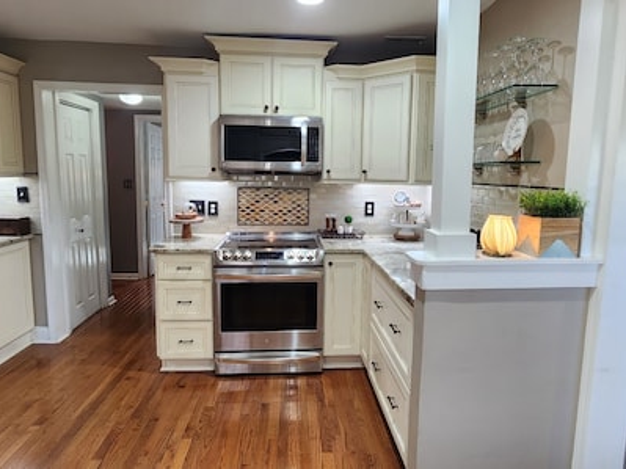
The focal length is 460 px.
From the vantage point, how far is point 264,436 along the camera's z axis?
95.4 inches

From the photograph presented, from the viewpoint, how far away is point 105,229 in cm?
469

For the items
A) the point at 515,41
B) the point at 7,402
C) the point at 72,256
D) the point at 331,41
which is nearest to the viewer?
the point at 515,41

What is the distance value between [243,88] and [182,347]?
1834 mm

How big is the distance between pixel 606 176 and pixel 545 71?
78 cm

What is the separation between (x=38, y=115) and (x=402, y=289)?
10.2 feet

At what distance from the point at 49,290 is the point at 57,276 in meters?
0.12

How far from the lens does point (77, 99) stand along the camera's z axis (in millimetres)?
4003

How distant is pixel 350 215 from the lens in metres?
3.70

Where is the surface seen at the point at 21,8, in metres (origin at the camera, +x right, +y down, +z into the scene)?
(-1.76, -1.37, 2.84)

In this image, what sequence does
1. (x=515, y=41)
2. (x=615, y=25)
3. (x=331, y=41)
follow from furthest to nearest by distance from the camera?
(x=331, y=41) → (x=515, y=41) → (x=615, y=25)

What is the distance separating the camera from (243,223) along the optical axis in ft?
12.1

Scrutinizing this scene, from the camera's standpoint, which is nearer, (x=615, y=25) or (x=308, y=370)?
(x=615, y=25)

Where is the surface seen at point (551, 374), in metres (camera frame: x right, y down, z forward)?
(0.89, 0.52, 1.70)

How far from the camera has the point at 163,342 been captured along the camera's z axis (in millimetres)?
3151

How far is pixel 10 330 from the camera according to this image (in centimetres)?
342

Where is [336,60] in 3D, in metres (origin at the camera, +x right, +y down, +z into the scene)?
(0.19, -1.36, 3.59)

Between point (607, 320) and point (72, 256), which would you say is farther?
point (72, 256)

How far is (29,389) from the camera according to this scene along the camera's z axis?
2.96 m

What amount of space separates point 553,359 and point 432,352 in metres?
0.47

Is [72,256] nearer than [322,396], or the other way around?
[322,396]

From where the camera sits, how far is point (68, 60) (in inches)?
138

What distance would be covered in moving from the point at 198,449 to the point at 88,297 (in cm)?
260
